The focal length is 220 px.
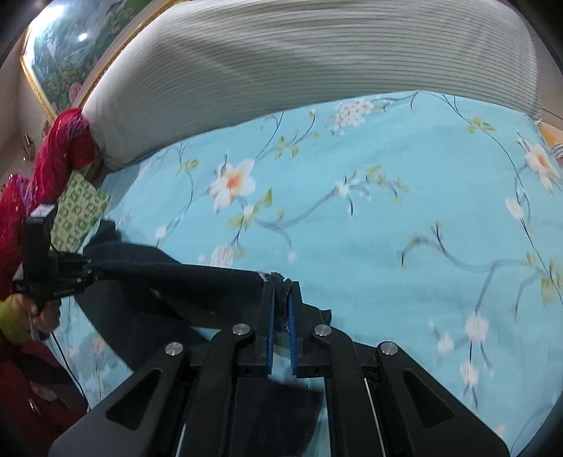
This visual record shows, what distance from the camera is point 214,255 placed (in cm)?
30.3

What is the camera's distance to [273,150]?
371 millimetres

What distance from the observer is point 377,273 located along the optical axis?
0.192 m

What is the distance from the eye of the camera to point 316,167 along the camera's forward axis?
31.2 centimetres

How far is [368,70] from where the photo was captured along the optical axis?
294mm

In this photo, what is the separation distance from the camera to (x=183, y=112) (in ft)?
1.448

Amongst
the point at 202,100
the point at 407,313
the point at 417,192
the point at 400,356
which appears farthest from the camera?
the point at 202,100

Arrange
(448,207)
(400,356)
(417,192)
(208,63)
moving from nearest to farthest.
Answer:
(400,356), (448,207), (417,192), (208,63)

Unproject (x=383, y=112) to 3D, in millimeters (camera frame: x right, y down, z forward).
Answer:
(176, -204, 298)

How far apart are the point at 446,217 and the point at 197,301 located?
27.5 cm

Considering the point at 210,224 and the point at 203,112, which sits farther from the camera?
the point at 203,112

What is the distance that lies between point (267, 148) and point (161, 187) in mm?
273

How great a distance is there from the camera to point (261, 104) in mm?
399

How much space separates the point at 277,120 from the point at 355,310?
1.194 ft

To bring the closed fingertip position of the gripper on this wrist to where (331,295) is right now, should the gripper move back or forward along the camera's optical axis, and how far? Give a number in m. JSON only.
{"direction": "forward", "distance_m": 0.071}

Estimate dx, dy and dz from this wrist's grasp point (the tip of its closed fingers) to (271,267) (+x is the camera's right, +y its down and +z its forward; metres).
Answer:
(-0.011, 0.004, 0.120)

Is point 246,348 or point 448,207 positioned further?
point 448,207

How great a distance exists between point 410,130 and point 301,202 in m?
0.212

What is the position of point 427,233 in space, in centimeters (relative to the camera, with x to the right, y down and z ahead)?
(15.4, 0.2, 19.0)

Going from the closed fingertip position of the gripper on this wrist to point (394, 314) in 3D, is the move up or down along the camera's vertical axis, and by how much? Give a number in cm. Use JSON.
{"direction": "down", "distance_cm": 3.7}

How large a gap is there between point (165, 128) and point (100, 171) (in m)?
0.541

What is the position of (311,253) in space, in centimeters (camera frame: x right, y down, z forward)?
(3.5, 2.4, 23.6)

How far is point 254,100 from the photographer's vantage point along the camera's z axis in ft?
1.291

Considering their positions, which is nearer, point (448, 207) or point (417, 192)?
point (448, 207)

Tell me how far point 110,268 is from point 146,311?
3.05 inches

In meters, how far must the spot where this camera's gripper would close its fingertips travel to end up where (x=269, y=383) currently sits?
0.104

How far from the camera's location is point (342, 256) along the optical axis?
219 mm
